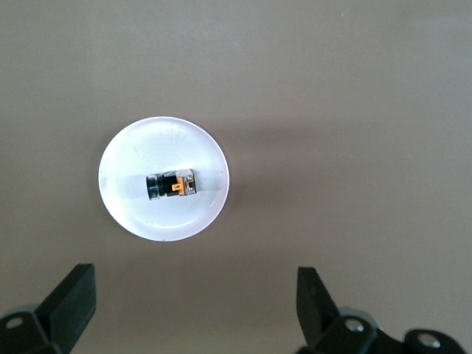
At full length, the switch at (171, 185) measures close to 0.065m.
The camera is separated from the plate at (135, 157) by 0.499m.
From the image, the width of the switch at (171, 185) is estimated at 0.034m.
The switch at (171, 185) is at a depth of 0.474m.
